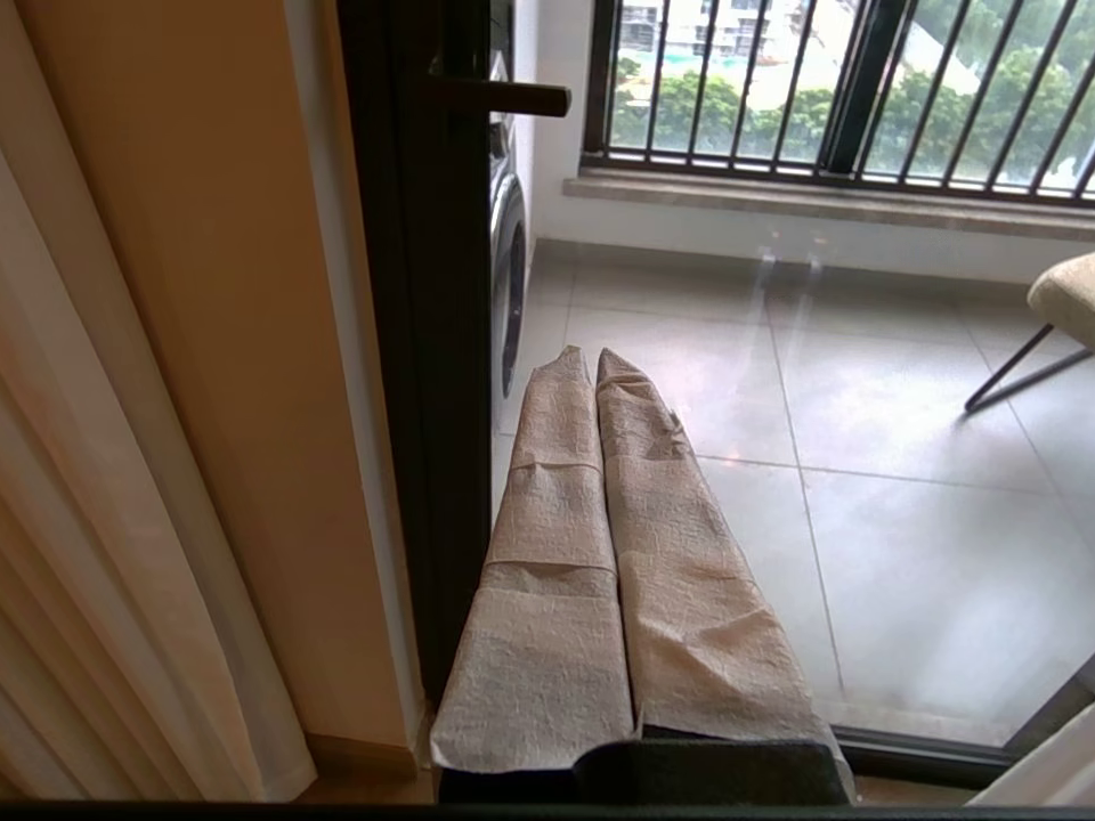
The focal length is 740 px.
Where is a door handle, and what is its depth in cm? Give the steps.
Position in the image: (504, 96)
Edges: (421, 91), (570, 102)
Apparent span = √((570 − 421)² + (102 − 91)²) = 149 px
True span ≈ 10.1 cm
Distance from the camera = focal length × true span / apparent span = 740 × 10.1 / 149 = 50.2 cm
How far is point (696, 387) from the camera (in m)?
1.817
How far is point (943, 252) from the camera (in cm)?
204.5
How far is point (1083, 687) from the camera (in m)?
1.020
